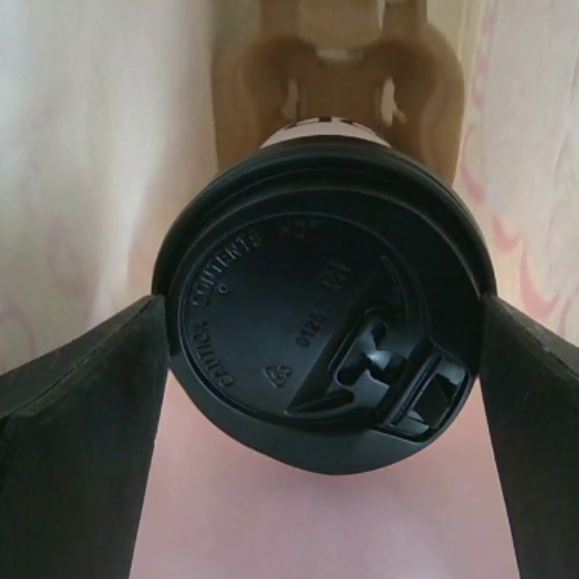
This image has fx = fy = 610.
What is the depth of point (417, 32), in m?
0.228
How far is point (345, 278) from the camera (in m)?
0.142
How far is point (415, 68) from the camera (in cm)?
23.4
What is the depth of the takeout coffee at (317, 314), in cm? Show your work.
Physical size ≈ 8.3 cm
Endpoints: (260, 450), (388, 150)
Size in pixels = √((388 - 260)² + (450 - 150)²) = 326 px
Distance from the camera = focal length × physical size / size in pixels = 610 × 8.3 / 326 = 15.5 cm
